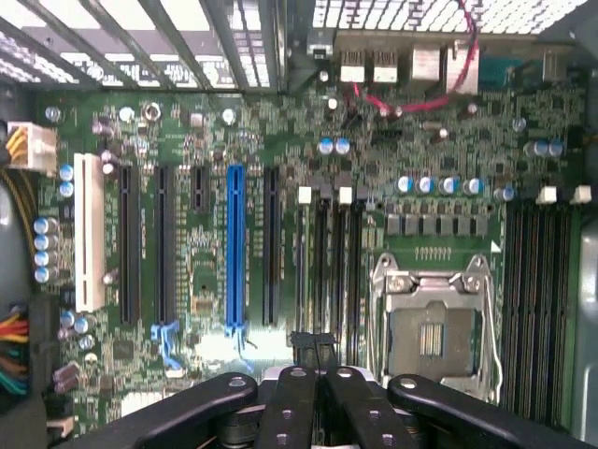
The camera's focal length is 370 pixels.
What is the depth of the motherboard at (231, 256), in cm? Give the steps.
True size ≈ 26.6 cm
Opposite edges: (56, 263), (504, 247)
Size in the image = √((504 - 56)² + (263 - 247)²) = 448 px
Distance = focal length · true size / size in the image = 370 · 26.6 / 448 = 22.0 cm
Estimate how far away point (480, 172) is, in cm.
21.9
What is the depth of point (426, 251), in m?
0.220
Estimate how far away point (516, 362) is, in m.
0.222
